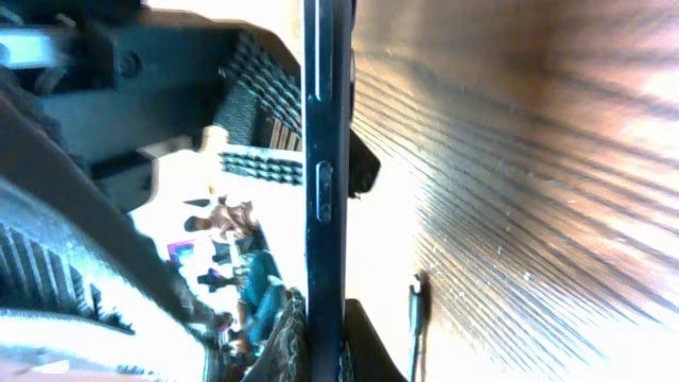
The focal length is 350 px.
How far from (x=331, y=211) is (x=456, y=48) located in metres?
0.094

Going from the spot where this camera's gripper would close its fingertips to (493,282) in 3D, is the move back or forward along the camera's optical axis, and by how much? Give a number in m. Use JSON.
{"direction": "forward", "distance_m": 0.036}

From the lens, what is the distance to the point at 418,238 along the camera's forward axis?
175 millimetres

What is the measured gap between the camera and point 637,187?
0.081 meters

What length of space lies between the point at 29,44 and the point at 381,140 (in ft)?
0.488

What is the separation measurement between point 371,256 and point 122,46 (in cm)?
18.2

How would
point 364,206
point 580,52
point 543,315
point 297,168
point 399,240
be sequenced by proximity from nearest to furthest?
point 580,52, point 543,315, point 297,168, point 399,240, point 364,206

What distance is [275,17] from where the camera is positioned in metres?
0.351

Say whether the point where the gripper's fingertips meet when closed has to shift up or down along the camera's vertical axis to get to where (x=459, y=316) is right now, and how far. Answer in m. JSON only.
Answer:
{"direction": "down", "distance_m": 0.023}

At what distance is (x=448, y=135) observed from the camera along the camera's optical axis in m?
0.140

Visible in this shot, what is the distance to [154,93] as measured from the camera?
121mm

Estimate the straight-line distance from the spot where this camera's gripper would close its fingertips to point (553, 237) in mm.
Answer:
70

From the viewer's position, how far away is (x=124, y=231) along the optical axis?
0.199ft

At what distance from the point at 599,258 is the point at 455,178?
0.191 feet

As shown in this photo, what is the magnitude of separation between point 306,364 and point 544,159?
0.089 meters

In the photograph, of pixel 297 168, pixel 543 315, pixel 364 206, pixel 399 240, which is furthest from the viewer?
pixel 364 206

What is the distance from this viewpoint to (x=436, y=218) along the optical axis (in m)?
0.158

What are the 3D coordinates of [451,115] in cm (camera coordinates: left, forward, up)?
(-4.6, 13.7, 3.0)

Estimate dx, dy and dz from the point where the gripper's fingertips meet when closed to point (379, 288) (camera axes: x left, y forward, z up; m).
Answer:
(-0.029, 0.136, -0.031)

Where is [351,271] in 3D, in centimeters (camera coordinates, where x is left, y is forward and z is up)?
(-1.2, 27.4, -6.5)

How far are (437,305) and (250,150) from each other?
0.380ft

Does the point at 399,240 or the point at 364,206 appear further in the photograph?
the point at 364,206

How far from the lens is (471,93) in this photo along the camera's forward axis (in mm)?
125

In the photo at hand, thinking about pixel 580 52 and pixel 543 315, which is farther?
pixel 543 315

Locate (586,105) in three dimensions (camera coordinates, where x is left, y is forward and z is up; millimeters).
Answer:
(-65, 89, 22)

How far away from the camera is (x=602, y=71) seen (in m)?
0.084

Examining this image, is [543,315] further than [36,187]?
Yes
